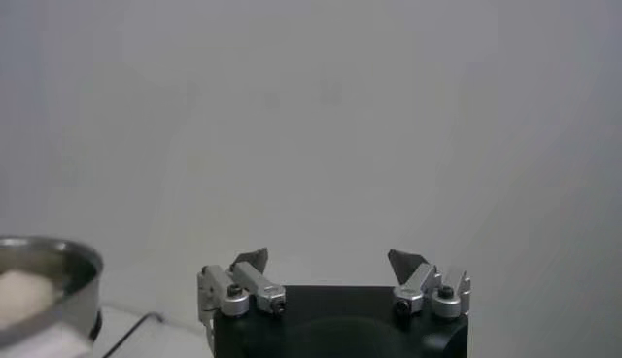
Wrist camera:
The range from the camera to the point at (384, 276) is 0.515 m.
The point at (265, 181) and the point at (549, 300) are 0.476 m apart.
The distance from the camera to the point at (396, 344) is 0.122 m.
